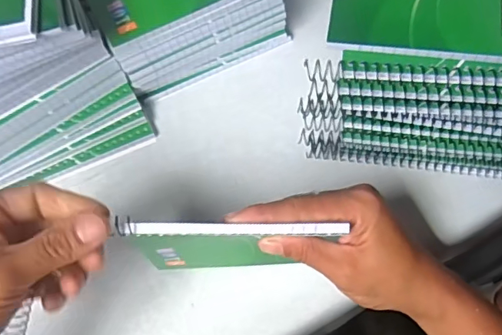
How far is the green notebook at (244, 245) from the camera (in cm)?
30.7
